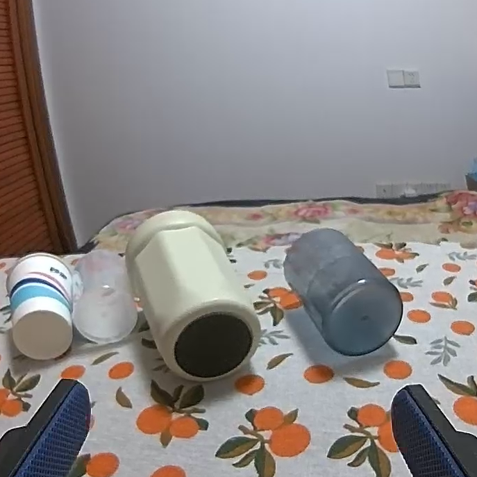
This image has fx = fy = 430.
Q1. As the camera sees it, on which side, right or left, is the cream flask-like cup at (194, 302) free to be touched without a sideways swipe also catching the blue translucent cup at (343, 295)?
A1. left

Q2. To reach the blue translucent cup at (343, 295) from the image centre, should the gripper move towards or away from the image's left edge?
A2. away from

